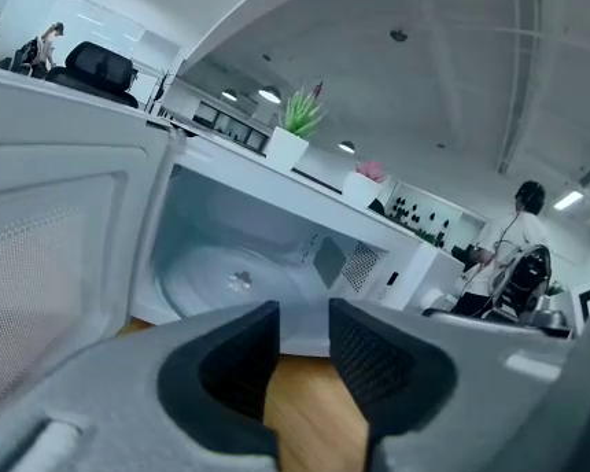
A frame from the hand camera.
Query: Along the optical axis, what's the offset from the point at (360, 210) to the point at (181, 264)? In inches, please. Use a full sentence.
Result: How much farther the point at (181, 264) is than the point at (360, 210) from the camera: 3.9 inches.
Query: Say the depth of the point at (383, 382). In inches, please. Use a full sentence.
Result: The point at (383, 382) has a depth from the camera of 2.9 inches.
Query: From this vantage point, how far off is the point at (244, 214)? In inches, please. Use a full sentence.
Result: The distance between the lens and the point at (244, 214) is 18.8 inches.
